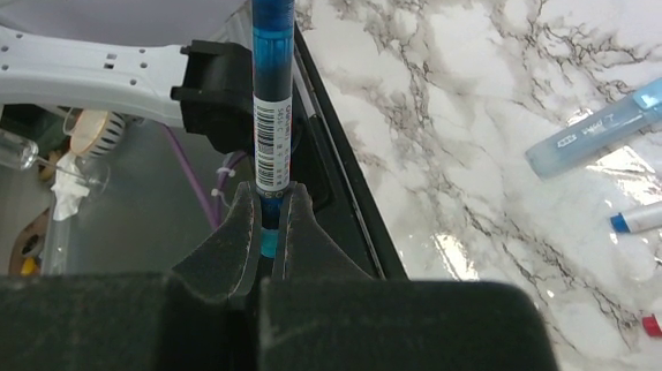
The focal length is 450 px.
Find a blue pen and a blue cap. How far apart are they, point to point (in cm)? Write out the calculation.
Blue pen: pixel (581, 141), depth ≈ 30.3 cm
Blue cap: pixel (619, 225), depth ≈ 27.7 cm
Gap across the image ≈ 5.2 cm
Depth gap = 30.3 - 27.7 = 2.6 cm
Total distance = √(gap across the image² + depth gap²) = √(5.2² + 2.6²) = 5.8 cm
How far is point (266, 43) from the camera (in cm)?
10.1
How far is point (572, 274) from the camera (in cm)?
28.6
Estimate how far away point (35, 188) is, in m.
2.557
